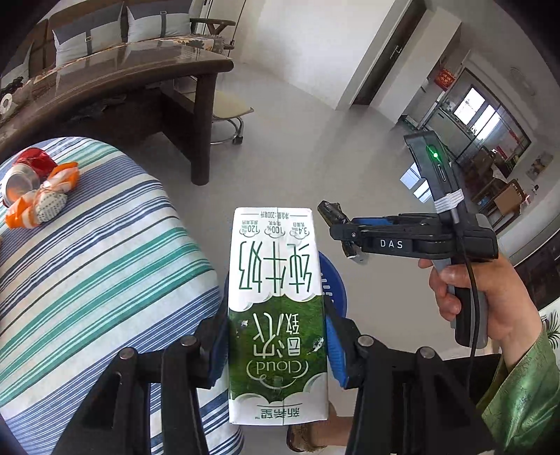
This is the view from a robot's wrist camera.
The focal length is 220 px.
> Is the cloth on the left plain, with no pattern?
No, it's striped.
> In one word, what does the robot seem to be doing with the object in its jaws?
Moving
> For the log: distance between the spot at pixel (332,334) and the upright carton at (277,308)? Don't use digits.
three centimetres
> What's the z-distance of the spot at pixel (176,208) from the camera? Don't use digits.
seventy centimetres
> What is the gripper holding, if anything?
It is holding a green and white carton that is upside down in the image.
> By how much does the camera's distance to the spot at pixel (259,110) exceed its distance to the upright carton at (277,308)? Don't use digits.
one hundred eighteen centimetres
